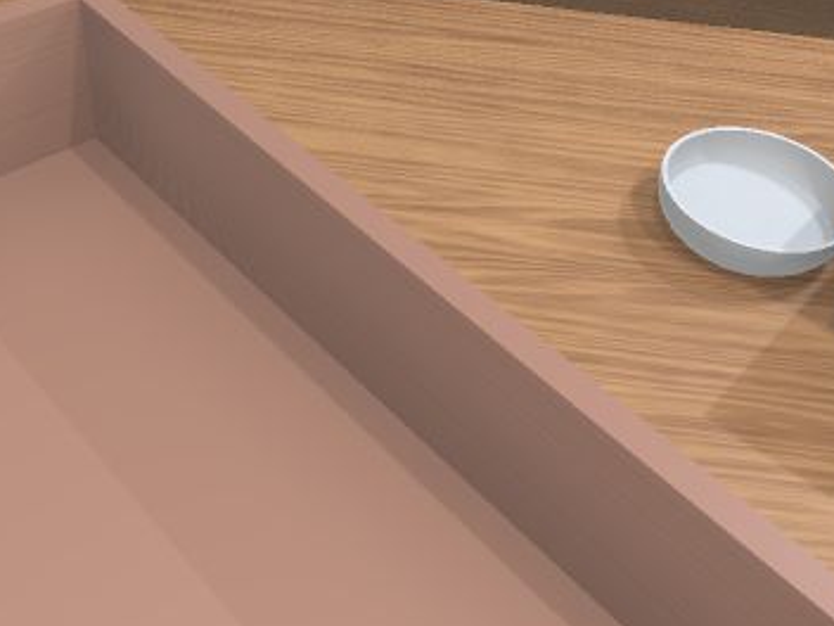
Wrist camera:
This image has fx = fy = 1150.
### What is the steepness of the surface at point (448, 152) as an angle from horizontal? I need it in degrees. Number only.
0

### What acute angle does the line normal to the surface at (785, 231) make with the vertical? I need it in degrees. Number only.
0

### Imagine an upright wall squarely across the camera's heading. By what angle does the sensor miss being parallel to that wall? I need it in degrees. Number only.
45

